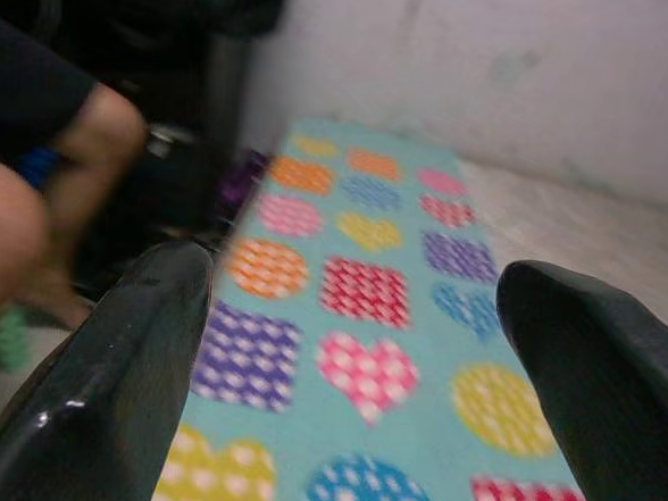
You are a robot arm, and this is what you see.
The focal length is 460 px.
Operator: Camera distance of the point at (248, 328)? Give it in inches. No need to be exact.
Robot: 23
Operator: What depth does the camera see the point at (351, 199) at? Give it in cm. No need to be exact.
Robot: 95
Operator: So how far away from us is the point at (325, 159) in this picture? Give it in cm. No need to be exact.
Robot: 107
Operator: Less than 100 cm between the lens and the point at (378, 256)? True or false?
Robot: True
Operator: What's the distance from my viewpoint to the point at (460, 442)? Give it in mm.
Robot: 522
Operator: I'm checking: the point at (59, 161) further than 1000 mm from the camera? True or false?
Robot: False
